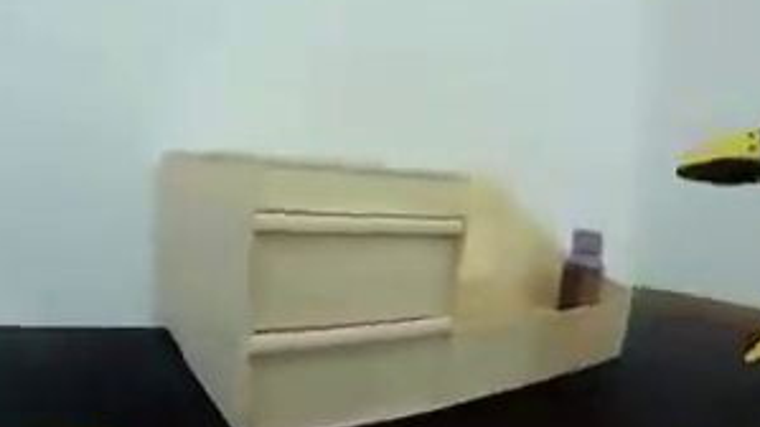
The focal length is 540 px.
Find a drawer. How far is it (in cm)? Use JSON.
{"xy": [326, 270], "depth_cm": 27.1}
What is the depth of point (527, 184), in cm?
65.8
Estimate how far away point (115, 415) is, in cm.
25.6
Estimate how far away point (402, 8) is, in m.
0.52
